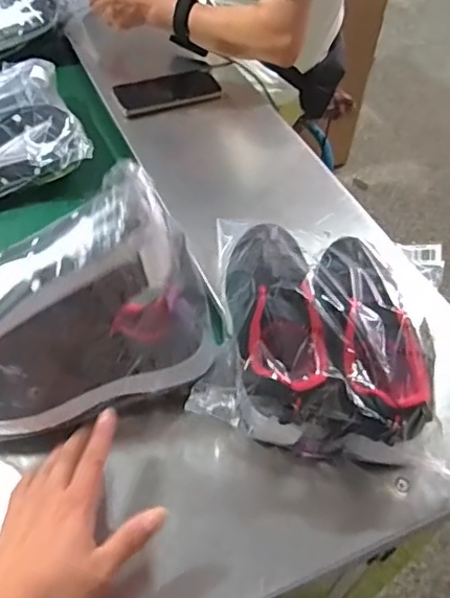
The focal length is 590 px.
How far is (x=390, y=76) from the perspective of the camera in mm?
2320

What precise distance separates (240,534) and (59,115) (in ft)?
1.940

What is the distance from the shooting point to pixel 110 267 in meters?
0.480

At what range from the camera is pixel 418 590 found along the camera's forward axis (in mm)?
1174

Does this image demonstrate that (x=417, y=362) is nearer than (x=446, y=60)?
Yes

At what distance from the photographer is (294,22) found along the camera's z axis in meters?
0.893

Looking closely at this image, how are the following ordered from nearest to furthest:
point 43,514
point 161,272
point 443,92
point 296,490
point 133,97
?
point 43,514, point 161,272, point 296,490, point 133,97, point 443,92

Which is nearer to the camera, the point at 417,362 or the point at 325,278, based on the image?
the point at 417,362

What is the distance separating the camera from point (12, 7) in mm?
993

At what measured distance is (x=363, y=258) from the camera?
639mm

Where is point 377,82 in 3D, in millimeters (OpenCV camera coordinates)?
(587, -841, 2289)

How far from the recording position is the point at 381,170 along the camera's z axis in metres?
1.936

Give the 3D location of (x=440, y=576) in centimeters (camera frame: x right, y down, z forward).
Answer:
(42.7, 55.3, 120.8)

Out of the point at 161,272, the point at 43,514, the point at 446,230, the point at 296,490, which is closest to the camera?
the point at 43,514

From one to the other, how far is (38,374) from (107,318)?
0.306ft

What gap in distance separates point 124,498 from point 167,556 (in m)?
0.063

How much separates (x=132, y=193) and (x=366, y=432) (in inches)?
11.24

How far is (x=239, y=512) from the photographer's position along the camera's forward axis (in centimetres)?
53.1

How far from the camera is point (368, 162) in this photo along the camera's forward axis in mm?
1960

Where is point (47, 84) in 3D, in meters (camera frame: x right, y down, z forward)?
(-0.261, -0.317, 0.846)

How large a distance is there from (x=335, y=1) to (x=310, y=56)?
10.6 cm

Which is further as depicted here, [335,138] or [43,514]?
[335,138]

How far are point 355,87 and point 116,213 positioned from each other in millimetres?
1434
